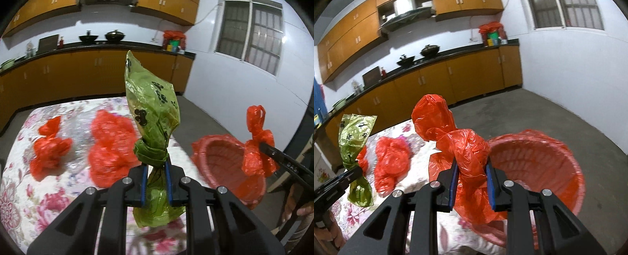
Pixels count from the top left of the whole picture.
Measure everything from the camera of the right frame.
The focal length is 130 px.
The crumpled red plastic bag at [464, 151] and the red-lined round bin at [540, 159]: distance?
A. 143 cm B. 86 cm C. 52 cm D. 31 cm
D
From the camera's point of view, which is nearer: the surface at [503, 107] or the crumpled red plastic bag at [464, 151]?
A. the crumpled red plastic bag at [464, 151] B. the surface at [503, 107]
A
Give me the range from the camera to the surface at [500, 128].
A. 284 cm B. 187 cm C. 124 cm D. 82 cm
C
